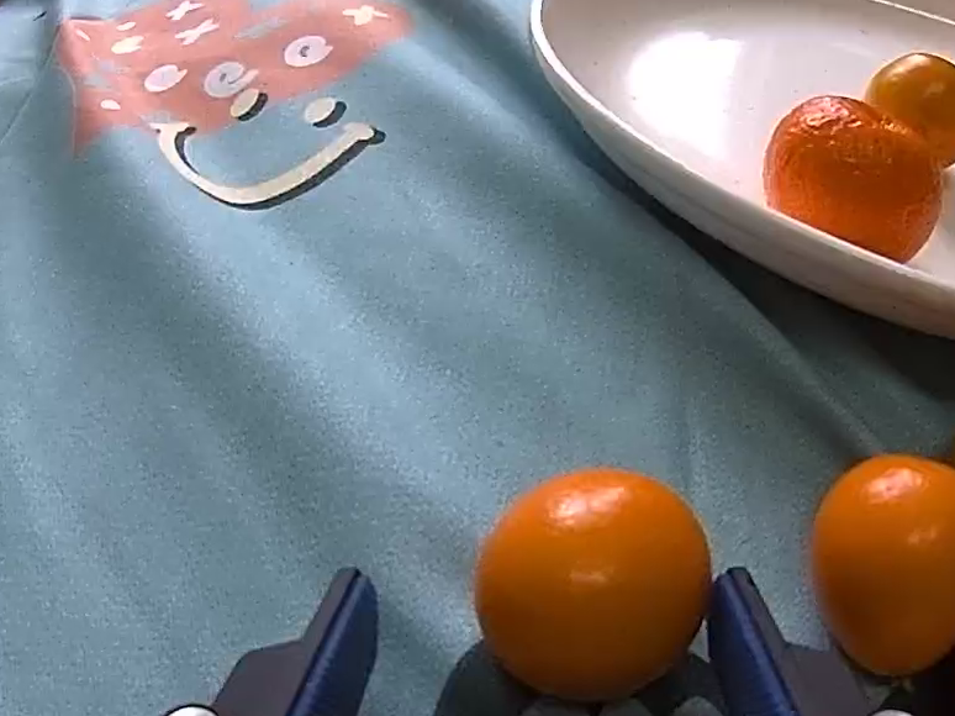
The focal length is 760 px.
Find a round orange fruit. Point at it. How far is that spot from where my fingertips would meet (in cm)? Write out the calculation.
Where the fingertips would meet: at (537, 586), depth ≈ 13.1 cm
Round orange fruit: at (592, 582), depth ≈ 10.8 cm
Ahead = object depth - fingertip depth = 10.8 - 13.1 = -2.3 cm
Right of the fingertips ≈ 0.8 cm
Down from the fingertips ≈ -0.7 cm
Distance = √(ahead² + right² + down²) = √((-2.3)² + 0.8² + (-0.7)²) = 2.5 cm
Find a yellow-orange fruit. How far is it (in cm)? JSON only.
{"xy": [922, 103], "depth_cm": 19.4}
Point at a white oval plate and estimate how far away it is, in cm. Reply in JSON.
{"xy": [663, 26], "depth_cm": 26.6}
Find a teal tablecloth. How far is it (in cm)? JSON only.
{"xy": [70, 409], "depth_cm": 15.3}
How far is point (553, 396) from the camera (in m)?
0.164
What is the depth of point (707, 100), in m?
0.237
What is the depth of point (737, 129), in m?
0.226
